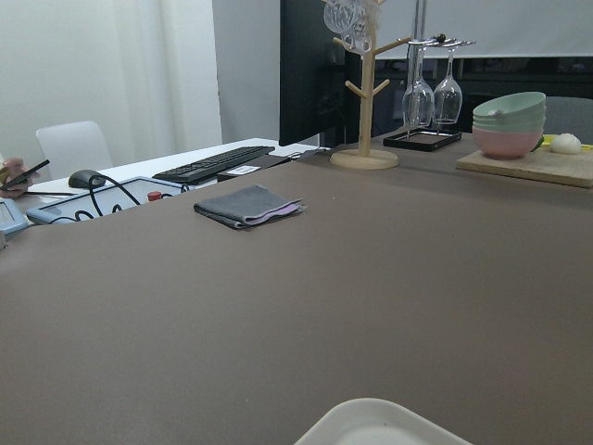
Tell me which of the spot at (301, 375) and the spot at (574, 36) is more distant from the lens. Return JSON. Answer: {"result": "spot at (574, 36)"}
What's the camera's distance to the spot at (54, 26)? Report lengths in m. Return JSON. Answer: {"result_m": 2.13}
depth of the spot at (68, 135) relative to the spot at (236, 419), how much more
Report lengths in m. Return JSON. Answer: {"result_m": 1.69}
